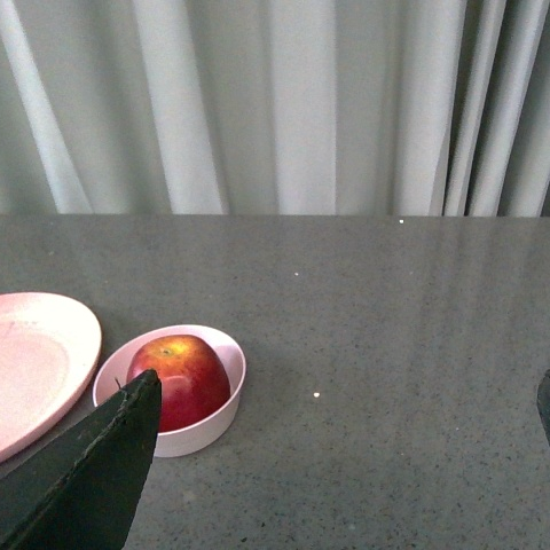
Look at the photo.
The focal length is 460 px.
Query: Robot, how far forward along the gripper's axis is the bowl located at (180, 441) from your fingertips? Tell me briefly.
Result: Still 15.8 centimeters.
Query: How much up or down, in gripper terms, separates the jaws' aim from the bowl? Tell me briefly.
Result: Approximately 20.5 centimeters down.
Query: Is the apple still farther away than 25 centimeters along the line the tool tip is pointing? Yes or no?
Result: No
